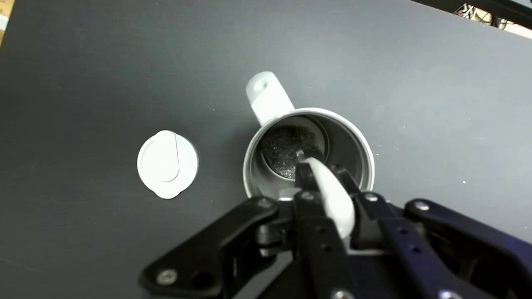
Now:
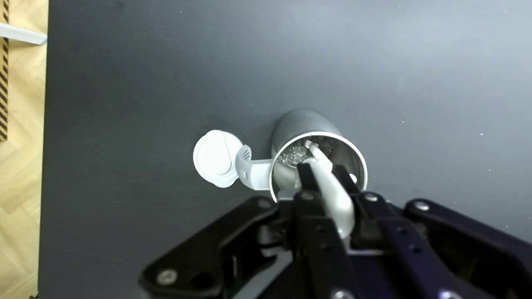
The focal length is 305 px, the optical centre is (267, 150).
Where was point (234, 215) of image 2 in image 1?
on the gripper
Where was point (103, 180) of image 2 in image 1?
[32, 174]
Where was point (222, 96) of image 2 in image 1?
[181, 94]
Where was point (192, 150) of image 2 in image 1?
[137, 151]
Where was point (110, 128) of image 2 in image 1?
[52, 115]
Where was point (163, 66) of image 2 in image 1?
[122, 55]
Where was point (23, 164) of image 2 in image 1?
out of view
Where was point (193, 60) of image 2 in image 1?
[155, 52]
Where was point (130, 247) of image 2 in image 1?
[47, 259]
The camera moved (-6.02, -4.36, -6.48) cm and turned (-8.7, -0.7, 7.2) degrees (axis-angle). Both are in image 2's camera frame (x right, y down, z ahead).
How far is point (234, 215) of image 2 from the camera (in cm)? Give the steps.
Match in image 1: it moves with the camera, so can't triangulate
Depth by eye ≈ 11.2 cm
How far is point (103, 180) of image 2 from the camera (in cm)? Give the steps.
Match in image 1: (32, 174)
Lens distortion: small
Without the rotation = (32, 174) rotated by (8.7, 0.7, -7.2) degrees = (42, 156)
Parallax in x = 42 - 103 = -61 px
Pixels from centre = 42 - 267 = -225 px
Depth = (focal length × move right - pixels from centre × move ahead) / parallax = (305 × (-6.02) - (-225) × (-6.48)) / (-61) = (-1836.1 - 1458) / (-61) = -3294.1 / (-61) = 54.0 cm
